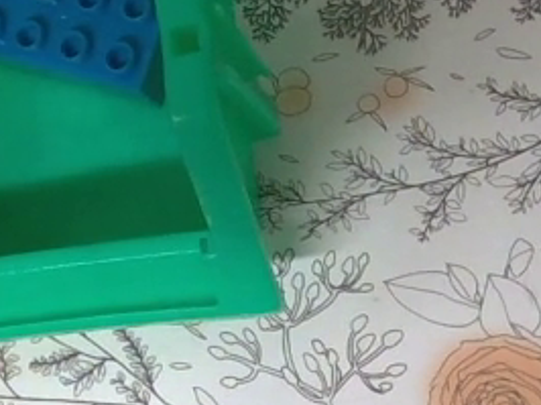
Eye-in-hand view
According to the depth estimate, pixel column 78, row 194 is 0.25 metres from the camera.
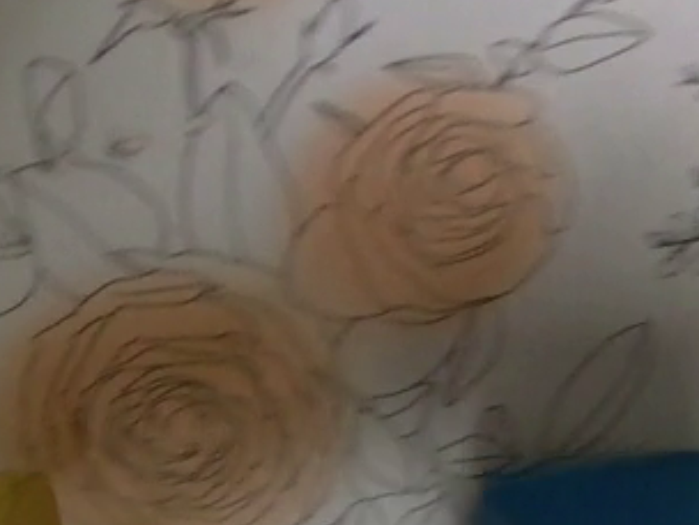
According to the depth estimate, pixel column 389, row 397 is 0.11 metres from the camera.
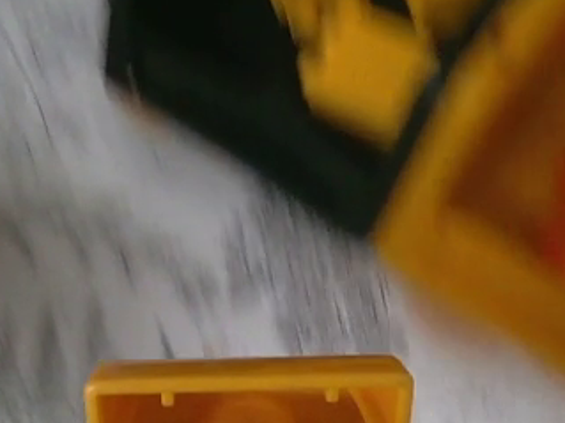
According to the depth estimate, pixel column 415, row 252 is 0.22 metres from the camera.
